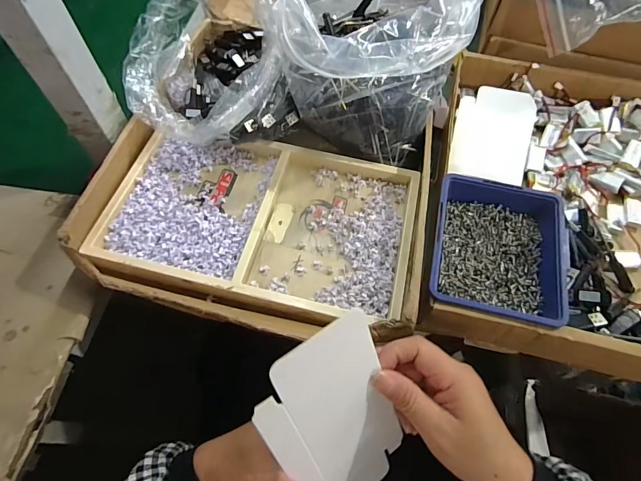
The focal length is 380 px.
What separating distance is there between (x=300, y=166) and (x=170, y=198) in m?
0.155

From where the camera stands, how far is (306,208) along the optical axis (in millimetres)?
442

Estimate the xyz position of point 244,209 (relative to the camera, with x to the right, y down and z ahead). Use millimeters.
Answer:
(-86, -36, 435)

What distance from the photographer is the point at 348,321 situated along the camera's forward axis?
23.7 centimetres

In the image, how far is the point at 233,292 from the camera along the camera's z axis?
1.219ft

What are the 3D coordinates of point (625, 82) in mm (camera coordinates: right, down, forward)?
(399, -207, 491)

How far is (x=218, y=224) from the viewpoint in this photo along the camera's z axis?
421 mm

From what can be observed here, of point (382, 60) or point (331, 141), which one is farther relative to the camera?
point (331, 141)

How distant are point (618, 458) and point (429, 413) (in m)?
0.843

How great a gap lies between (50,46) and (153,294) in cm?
23.1

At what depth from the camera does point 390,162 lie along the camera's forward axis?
1.493ft

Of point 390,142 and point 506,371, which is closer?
point 390,142

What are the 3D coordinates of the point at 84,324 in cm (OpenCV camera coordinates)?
(-23.5, 8.4, 38.4)

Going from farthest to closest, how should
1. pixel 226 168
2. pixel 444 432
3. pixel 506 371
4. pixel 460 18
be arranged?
pixel 506 371, pixel 226 168, pixel 460 18, pixel 444 432

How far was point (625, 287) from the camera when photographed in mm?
406

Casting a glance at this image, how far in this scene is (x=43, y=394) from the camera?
35.3cm

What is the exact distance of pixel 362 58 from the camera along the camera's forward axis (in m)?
0.352

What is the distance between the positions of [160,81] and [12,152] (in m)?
0.211

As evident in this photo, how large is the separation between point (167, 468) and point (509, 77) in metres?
0.583

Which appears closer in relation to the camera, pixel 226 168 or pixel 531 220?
pixel 531 220

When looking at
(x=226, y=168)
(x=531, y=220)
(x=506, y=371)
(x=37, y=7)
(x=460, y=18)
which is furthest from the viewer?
(x=506, y=371)

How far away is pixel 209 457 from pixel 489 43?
0.606 meters

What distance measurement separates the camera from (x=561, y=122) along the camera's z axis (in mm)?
500
